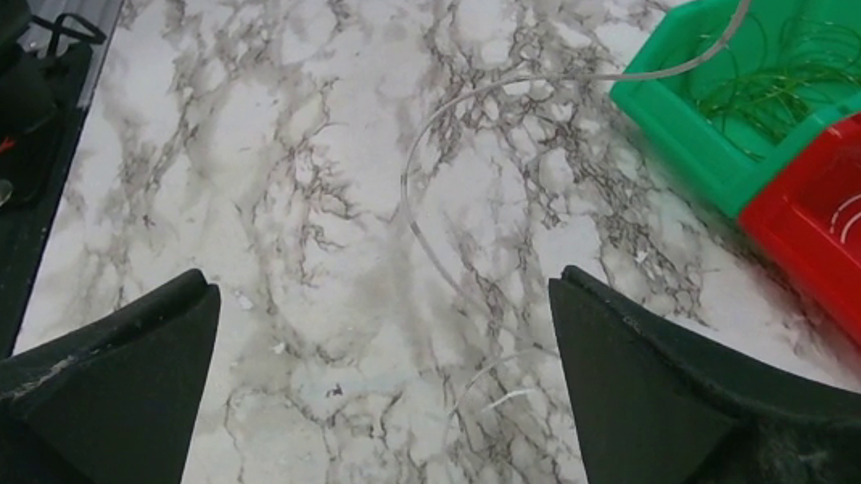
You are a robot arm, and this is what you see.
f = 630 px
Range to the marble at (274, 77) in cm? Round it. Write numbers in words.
fifty-four centimetres
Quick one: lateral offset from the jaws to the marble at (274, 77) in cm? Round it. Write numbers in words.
left by ten centimetres
